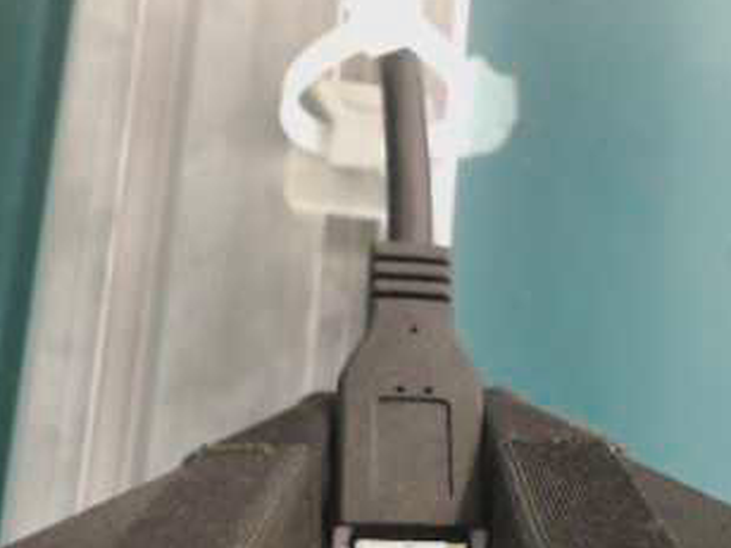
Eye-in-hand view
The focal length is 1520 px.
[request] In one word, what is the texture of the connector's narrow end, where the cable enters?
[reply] Ridged
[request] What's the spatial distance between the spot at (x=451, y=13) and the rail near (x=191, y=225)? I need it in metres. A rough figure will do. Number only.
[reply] 0.06
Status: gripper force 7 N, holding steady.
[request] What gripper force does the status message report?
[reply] 7 N
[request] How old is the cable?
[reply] Can't tell from the photo
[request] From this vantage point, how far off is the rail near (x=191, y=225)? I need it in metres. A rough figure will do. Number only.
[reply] 0.23
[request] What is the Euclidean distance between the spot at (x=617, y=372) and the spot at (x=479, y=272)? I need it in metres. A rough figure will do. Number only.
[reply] 0.03
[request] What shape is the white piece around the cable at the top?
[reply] A rounded ring
